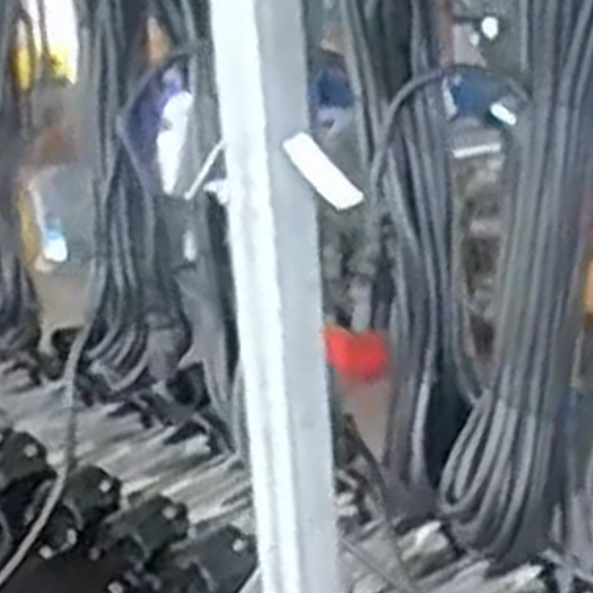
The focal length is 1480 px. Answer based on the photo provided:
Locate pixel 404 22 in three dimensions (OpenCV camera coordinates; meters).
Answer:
(0.061, -0.154, 0.841)

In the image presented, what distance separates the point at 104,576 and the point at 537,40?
85.6 cm

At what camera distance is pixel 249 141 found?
663 millimetres

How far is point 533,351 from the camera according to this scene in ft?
2.600

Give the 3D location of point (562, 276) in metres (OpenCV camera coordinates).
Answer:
(0.143, -0.011, 0.791)

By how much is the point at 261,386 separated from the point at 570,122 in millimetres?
228

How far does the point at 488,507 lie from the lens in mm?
811

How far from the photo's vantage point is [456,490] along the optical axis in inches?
32.40

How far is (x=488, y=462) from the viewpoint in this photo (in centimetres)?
81.3

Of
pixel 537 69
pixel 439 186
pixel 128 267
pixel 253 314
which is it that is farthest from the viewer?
pixel 128 267

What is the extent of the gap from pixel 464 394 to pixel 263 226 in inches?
10.05

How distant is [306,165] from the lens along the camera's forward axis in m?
0.666

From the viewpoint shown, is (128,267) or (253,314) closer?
(253,314)

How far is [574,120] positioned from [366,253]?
0.449ft

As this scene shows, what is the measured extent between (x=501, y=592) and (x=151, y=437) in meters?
0.538

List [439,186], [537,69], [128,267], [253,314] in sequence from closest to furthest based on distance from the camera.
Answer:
[253,314] → [537,69] → [439,186] → [128,267]

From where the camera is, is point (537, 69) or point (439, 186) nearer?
point (537, 69)

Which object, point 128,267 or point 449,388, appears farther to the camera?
point 128,267

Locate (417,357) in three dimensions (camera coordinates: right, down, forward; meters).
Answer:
(0.072, 0.036, 0.874)

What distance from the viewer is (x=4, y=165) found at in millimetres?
1233

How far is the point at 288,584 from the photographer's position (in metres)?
0.715

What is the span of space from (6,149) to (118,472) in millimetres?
478

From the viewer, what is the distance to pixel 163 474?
5.128 ft
